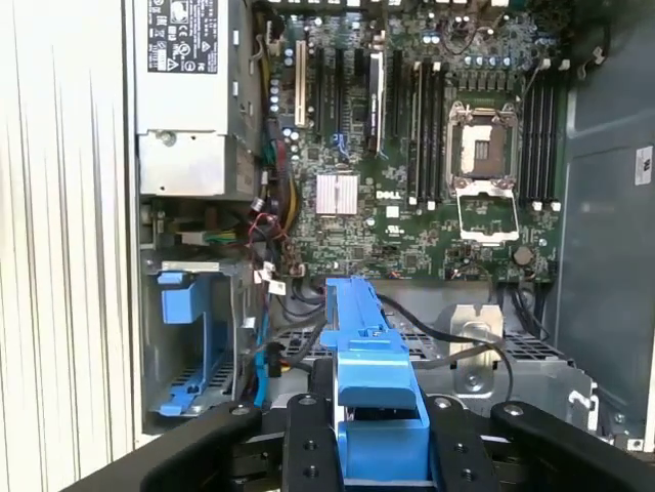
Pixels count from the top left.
* **the motherboard at (430, 154) depth from viewpoint:** 17.5 inches.
* **the spot at (165, 141)/the spot at (265, 135) farther from lens:** The spot at (265, 135).
* **Distance (the motherboard at (430, 154), the spot at (265, 135)):** 7.1 inches.
* **distance camera to the spot at (221, 114):** 11.7 inches.
